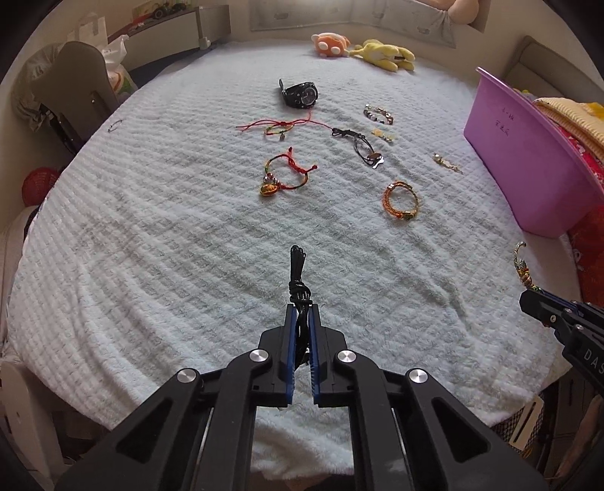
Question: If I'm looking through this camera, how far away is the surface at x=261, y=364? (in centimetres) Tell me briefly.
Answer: 6.8 centimetres from the camera.

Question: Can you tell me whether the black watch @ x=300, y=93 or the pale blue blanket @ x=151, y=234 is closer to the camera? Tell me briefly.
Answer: The pale blue blanket is in front.

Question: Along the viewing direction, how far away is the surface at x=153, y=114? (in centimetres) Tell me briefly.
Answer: The camera is 39.2 centimetres from the surface at x=153, y=114.

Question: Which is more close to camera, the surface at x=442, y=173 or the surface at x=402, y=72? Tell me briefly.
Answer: It looks like the surface at x=442, y=173 is nearer.

